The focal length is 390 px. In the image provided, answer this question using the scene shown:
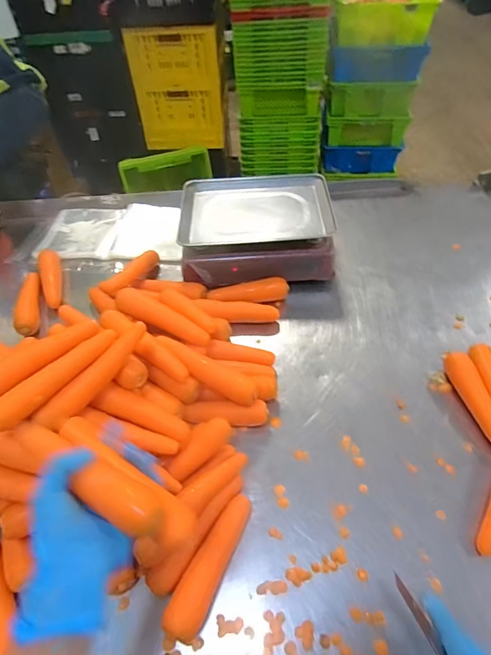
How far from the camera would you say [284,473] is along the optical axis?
23.47 inches

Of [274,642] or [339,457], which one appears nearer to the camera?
[274,642]

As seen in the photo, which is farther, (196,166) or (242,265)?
(196,166)

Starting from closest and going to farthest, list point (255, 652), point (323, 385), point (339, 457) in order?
point (255, 652) < point (339, 457) < point (323, 385)

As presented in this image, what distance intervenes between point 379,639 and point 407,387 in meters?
0.363

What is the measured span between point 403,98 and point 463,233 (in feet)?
3.886

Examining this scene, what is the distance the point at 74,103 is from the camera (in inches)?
70.29

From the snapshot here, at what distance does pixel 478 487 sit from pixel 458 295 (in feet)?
1.291

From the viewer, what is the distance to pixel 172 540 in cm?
49.8

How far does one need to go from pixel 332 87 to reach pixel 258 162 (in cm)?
46.9

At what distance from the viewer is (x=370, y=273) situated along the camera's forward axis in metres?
0.859

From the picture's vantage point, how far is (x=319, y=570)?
0.511 metres

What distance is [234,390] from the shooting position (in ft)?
2.009

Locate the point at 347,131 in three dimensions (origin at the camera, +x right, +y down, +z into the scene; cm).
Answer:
(49.8, -95.4, 190.5)

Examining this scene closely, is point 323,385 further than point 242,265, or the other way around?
point 242,265

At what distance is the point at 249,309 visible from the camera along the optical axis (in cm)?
76.0

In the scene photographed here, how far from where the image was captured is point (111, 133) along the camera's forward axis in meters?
1.894

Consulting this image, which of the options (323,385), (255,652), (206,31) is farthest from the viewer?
(206,31)

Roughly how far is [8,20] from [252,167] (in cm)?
115.3

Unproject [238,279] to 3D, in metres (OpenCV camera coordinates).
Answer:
(-0.016, -0.102, 0.836)

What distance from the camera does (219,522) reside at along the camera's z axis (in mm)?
529

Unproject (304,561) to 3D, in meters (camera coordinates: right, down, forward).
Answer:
(0.078, 0.310, 0.518)

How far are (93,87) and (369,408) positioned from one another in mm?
1859
